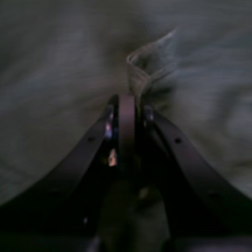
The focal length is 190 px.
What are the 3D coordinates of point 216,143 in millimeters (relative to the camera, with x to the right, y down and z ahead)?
(65, 13, 134)

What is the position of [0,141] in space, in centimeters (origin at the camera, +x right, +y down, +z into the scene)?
(-12.9, 1.6, 20.2)

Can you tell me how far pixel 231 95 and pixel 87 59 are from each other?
0.369 ft

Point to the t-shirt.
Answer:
(150, 59)

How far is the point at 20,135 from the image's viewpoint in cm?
19.2

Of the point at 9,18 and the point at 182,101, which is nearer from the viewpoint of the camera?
the point at 182,101

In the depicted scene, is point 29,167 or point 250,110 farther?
point 29,167

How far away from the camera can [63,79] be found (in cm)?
16.8

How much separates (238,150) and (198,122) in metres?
0.033

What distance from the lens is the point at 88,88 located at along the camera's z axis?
0.161 meters

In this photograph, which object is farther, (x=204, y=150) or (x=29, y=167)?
(x=29, y=167)

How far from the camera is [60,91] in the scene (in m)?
0.170

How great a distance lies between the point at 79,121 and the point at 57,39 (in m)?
0.072

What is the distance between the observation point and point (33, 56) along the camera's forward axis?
0.174 meters

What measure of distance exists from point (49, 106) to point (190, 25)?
132 mm

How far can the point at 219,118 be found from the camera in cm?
13.2

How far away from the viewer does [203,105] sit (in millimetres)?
134

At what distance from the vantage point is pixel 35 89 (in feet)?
0.587
